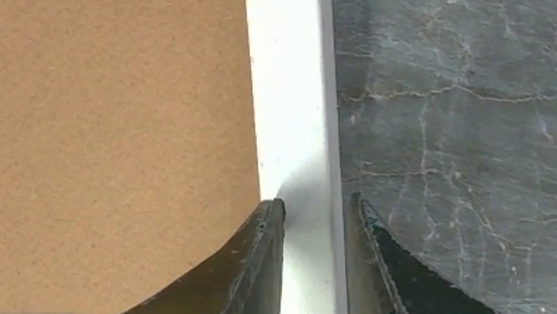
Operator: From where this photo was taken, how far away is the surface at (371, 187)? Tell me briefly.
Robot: Around 0.174 meters.
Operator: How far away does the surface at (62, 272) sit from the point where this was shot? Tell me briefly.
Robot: Maybe 0.176 meters.
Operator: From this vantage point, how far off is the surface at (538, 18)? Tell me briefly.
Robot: Somewhere near 0.155 meters.
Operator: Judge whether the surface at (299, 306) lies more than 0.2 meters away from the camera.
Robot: no
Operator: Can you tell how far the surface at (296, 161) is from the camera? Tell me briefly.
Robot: Depth: 0.150 meters.
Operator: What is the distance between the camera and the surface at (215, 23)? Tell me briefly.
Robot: Estimated at 0.150 meters.
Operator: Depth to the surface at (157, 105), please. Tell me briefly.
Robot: Somewhere near 0.158 meters.
